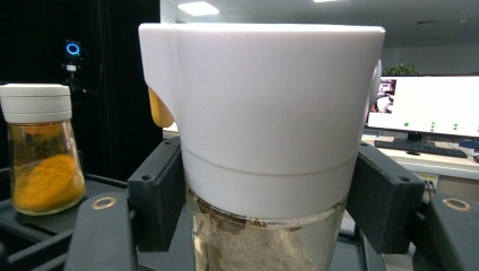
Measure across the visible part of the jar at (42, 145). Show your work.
Real size ≈ 12.4 cm
Opposite edges: (36, 84), (50, 212)
Apparent size = √((50 − 36)² + (212 − 84)²) = 129 px
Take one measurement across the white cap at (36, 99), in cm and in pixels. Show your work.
Real size ≈ 3.5 cm
Opposite edges: (36, 84), (36, 122)
Apparent size = 122 − 84 = 38 px
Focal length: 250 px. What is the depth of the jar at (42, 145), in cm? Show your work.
Depth = focal length × real size ÷ apparent size = 250 × 12.4 ÷ 129 = 24.0 cm
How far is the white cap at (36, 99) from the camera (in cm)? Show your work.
Depth = focal length × real size ÷ apparent size = 250 × 3.5 ÷ 38 = 23.0 cm
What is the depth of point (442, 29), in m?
3.82
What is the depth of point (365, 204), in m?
0.08
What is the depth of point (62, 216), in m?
0.24
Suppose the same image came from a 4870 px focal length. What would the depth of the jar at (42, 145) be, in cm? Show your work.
Depth = focal length × real size ÷ apparent size = 4870 × 12.4 ÷ 129 = 468.1 cm
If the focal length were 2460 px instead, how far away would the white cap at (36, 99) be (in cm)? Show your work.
Depth = focal length × real size ÷ apparent size = 2460 × 3.5 ÷ 38 = 226.6 cm
